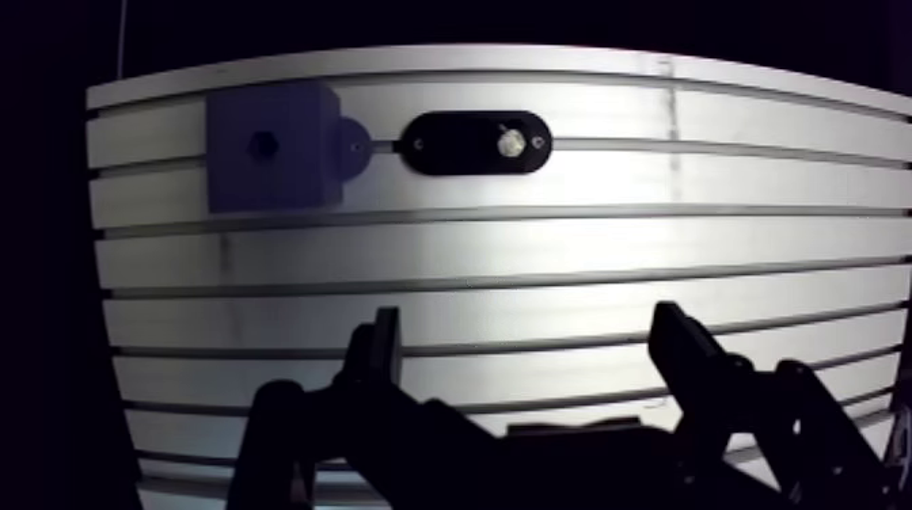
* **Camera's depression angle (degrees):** 81
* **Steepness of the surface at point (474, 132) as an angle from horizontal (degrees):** 3
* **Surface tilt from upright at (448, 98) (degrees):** 90
